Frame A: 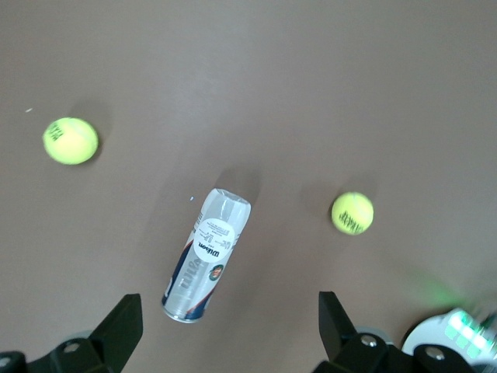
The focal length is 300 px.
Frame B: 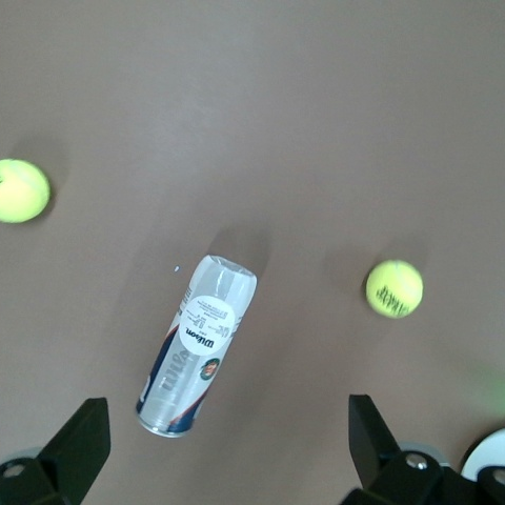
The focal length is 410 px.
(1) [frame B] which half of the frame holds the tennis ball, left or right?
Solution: Left.
